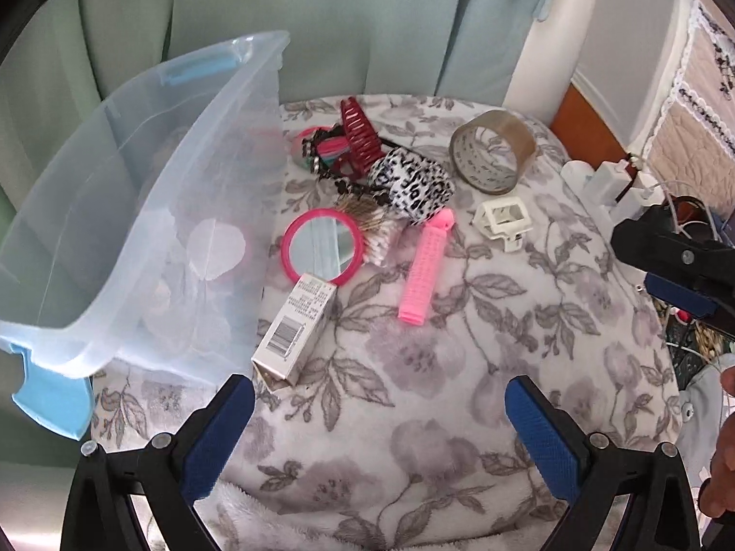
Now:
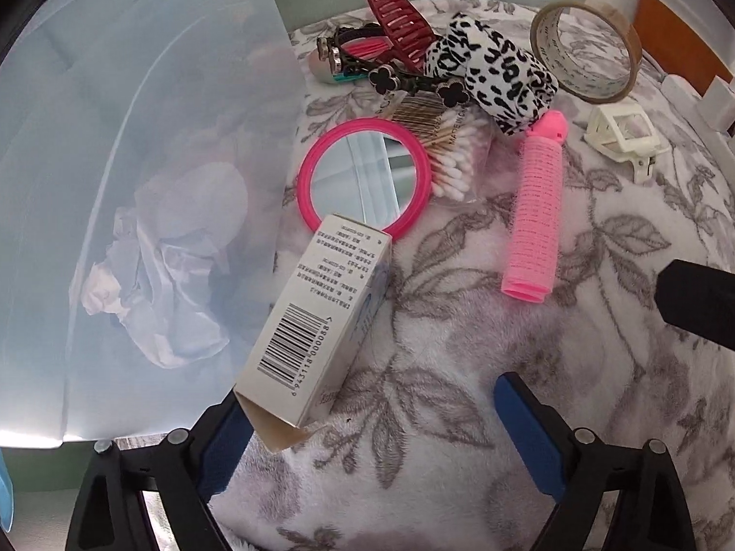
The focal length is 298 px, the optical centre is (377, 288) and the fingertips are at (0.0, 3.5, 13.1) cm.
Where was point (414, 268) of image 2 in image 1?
[348, 303]
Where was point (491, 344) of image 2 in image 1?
[392, 347]
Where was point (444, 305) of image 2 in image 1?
[365, 324]
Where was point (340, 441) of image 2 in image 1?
[302, 401]
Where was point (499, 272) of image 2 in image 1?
[398, 307]
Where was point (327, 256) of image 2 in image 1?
[304, 293]
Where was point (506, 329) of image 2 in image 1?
[401, 339]
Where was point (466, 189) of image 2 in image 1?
[382, 258]
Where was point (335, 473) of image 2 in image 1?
[298, 422]
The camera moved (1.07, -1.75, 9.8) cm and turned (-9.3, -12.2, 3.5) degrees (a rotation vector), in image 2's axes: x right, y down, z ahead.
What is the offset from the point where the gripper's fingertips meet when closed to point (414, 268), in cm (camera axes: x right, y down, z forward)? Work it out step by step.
Match in image 1: (348, 303)
Lens distortion: small
With the camera's turn undone = (348, 303) rotated by (9.3, 12.2, -3.5) degrees = (411, 254)
Shift in y = 254 - 268 = -14 px
Pixels from centre = 254 - 288 = -34 px
Depth = (focal length * move down - pixels from centre * move ahead) / shift = (298 * (-1.75) - (-34) * 9.8) / (-14) = (-521.5 - (-333.2)) / (-14) = -188.3 / (-14) = 13.5 cm
Right of the camera = (x - centre x) * depth / focal length = (414 - 377) * 13.5 / 298 = 1.7 cm
Down from the camera = (y - centre y) * depth / focal length = (268 - 288) * 13.5 / 298 = -0.9 cm
Offset = (right, down, depth) - fingertips = (1.7, -0.9, 13.5) - (0.0, 3.5, 13.1) = (1.7, -4.4, 0.4) cm
Between the fingers? no
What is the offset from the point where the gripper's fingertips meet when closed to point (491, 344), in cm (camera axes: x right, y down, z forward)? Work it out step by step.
Match in image 1: (392, 347)
Lens distortion: small
With the camera's turn undone = (392, 347) rotated by (9.3, 12.2, -3.5) degrees = (459, 296)
Shift in y = 296 - 344 = -48 px
Pixels from centre = 296 - 288 = 8 px
Depth = (focal length * move down - pixels from centre * move ahead) / shift = (298 * (-1.75) - 8 * 9.8) / (-48) = (-521.5 - 78.4) / (-48) = -599.9 / (-48) = 12.5 cm
Right of the camera: about 5.1 cm
Down from the camera: about 2.5 cm
Offset = (right, down, depth) - fingertips = (5.1, 2.5, 12.5) - (0.0, 3.5, 13.1) = (5.1, -1.0, -0.6) cm
Between the fingers? no
